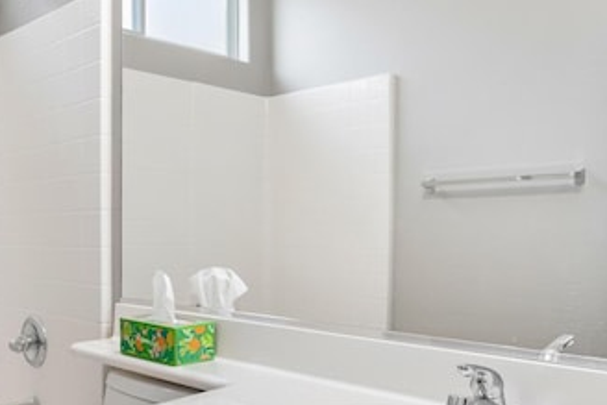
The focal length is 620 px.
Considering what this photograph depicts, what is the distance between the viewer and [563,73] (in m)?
1.10

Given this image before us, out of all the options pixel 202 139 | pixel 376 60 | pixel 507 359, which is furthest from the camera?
pixel 202 139

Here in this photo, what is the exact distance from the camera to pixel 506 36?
3.83 feet

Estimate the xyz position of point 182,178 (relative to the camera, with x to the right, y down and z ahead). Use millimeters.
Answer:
(-338, -65, 1694)

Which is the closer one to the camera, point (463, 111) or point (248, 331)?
point (463, 111)

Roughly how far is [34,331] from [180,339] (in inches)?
34.3

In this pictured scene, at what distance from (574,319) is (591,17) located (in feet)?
1.60

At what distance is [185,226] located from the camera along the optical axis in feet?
5.49

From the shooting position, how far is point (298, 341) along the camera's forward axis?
4.40 feet

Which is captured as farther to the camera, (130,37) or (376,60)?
(130,37)

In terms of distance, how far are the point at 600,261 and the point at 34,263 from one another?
1.71 metres

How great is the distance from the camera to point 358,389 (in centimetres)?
120

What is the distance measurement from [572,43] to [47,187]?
158 cm

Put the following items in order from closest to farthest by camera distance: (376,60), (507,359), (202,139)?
(507,359) → (376,60) → (202,139)

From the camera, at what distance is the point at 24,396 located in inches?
80.5

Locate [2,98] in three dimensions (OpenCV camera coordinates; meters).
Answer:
(-1.12, -0.39, 2.22)

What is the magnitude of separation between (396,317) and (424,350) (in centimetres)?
10

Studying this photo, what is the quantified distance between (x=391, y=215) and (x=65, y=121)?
1.17m

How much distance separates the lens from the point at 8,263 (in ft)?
7.09

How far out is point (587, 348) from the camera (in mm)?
1056

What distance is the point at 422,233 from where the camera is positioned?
124 centimetres

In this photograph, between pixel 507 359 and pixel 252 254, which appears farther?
pixel 252 254

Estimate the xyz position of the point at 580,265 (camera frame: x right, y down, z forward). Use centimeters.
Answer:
(44, 11, 107)
